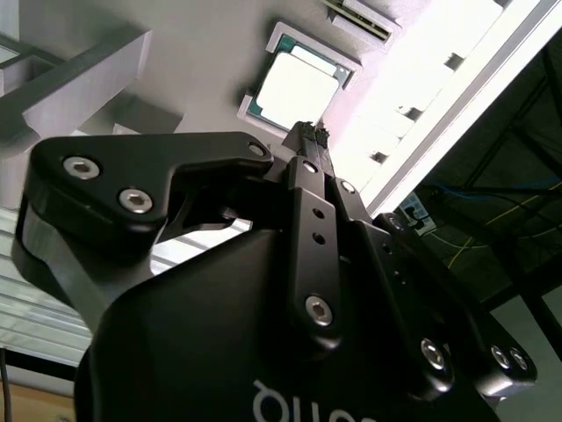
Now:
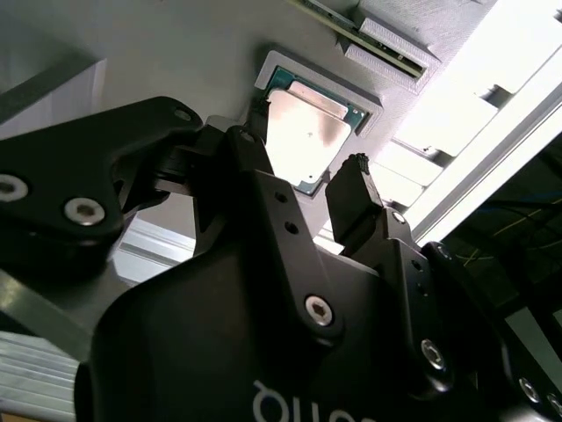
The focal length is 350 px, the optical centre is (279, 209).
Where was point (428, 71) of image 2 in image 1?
[393, 35]
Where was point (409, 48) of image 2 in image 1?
[379, 18]
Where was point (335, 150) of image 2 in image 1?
[327, 102]
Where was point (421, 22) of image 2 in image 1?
[389, 1]
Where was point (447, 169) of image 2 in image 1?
[417, 122]
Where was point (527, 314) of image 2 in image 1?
[520, 301]
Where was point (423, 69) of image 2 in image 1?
[389, 33]
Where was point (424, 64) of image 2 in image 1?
[390, 30]
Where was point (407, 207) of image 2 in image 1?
[386, 156]
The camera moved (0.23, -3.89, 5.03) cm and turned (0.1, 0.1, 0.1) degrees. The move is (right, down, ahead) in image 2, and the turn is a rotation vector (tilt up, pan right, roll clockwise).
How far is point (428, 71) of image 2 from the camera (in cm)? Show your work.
In image 1: (393, 35)
Lens distortion: small
With the camera's turn undone = (393, 35) rotated by (-0.1, -0.1, -0.1) degrees = (392, 36)
Shift in x = 392 - 428 = -36 px
Pixels from centre = 392 - 279 = 113 px
Depth = (focal length × move right - pixels from centre × move ahead) / shift = (350 × 0.23 - 113 × 5.03) / (-36) = (80.5 - 568.39) / (-36) = -487.89 / (-36) = 13.6 cm
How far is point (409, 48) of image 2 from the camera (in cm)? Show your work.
In image 1: (379, 18)
Lens distortion: small
With the camera's turn undone = (379, 18) rotated by (-0.1, -0.1, -0.1) degrees = (378, 19)
Shift in x = 378 - 409 = -31 px
Pixels from centre = 378 - 279 = 99 px
Depth = (focal length × move right - pixels from centre × move ahead) / shift = (350 × 0.23 - 99 × 5.03) / (-31) = (80.5 - 497.97) / (-31) = -417.47 / (-31) = 13.5 cm
